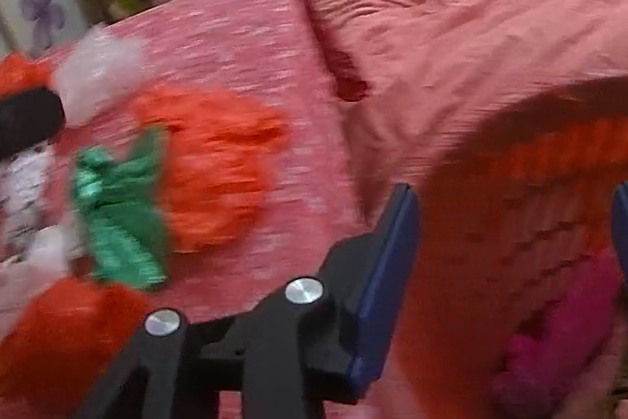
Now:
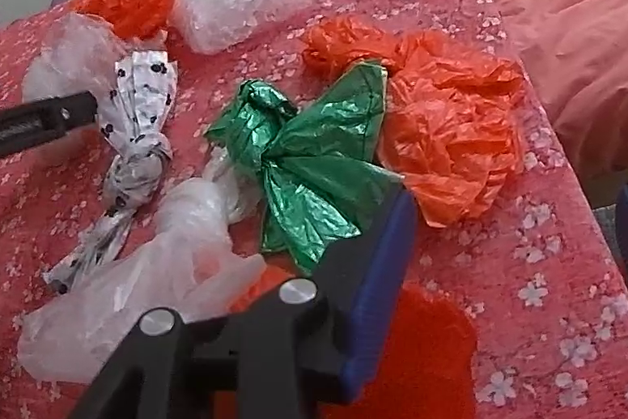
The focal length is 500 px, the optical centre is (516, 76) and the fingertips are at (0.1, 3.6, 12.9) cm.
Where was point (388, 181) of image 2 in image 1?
[162, 219]
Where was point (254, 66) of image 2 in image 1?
[106, 134]
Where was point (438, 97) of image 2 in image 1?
[199, 150]
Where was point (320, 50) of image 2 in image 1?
[143, 116]
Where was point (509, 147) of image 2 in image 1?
[257, 185]
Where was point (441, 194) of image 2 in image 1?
[190, 227]
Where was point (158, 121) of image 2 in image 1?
[38, 188]
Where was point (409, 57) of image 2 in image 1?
[194, 117]
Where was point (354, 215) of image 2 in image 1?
[141, 247]
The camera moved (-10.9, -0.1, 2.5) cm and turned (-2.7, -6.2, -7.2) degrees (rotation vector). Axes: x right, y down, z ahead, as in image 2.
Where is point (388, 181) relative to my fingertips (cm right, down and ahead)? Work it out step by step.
In image 1: (162, 219)
Lens distortion: too large to triangulate
Depth ≈ 18.3 cm
Right of the camera ≈ -4.9 cm
Down from the camera ≈ 4.0 cm
Offset = (right, down, depth) − fingertips = (-4.9, 4.0, 18.3) − (0.1, 3.6, 12.9) = (-5.0, 0.4, 5.4) cm
Between the fingers? no
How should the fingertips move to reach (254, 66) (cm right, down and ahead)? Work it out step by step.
In image 1: (106, 134)
Lens distortion: too large to triangulate
Depth ≈ 28.4 cm
Right of the camera ≈ -16.5 cm
Down from the camera ≈ -0.6 cm
Offset = (right, down, depth) − fingertips = (-16.5, -0.6, 28.4) − (0.1, 3.6, 12.9) = (-16.6, -4.2, 15.5) cm
Between the fingers? no
